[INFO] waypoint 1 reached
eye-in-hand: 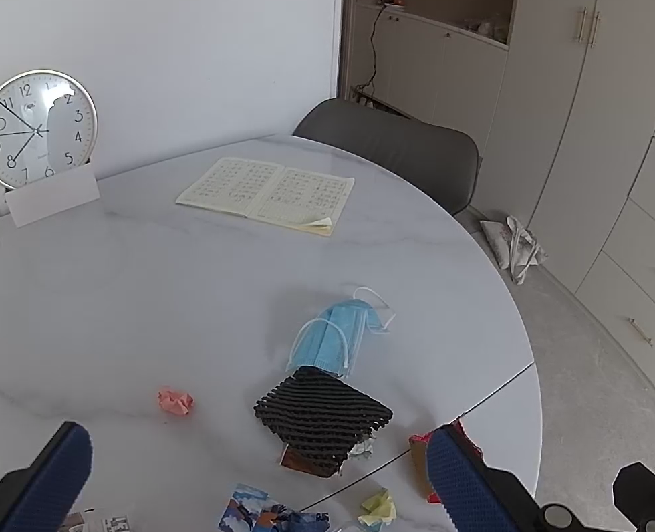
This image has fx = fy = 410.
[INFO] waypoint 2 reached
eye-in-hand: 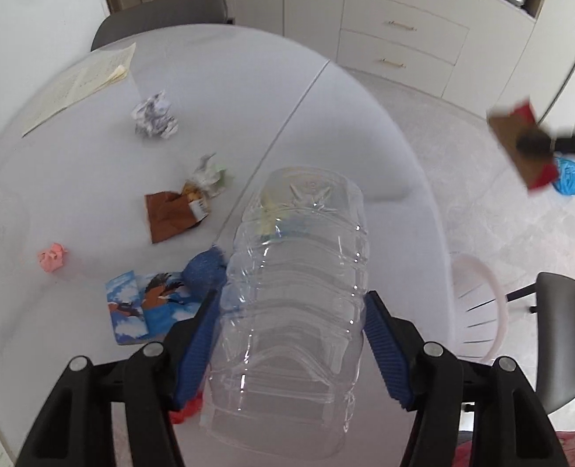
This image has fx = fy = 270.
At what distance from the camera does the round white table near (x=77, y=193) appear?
27.4 cm
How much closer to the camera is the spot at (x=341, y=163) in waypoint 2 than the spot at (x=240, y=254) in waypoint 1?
36.4 cm
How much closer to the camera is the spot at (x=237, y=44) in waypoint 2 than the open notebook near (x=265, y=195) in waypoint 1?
34.9 cm
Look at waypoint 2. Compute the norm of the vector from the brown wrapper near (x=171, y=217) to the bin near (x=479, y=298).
62.5 cm
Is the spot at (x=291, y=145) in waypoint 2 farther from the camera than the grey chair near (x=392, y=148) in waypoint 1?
no
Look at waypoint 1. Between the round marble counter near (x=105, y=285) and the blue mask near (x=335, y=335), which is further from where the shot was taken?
the round marble counter
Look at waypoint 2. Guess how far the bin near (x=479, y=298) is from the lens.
49.2 cm
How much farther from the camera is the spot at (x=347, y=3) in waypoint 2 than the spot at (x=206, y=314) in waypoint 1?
64.4 cm
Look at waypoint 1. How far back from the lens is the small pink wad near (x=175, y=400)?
42.5 cm
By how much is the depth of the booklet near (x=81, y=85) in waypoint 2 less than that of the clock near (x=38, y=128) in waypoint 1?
22.0 cm
